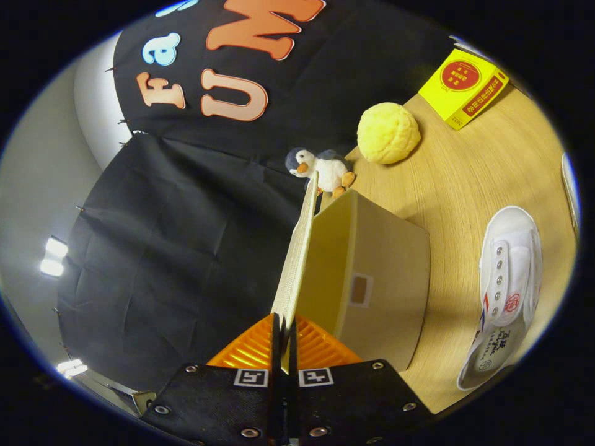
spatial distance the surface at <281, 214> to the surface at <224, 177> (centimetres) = 40
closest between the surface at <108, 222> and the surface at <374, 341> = surface at <374, 341>
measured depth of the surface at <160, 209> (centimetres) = 89
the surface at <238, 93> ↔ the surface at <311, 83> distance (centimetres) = 29
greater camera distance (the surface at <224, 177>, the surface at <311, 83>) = surface at <224, 177>
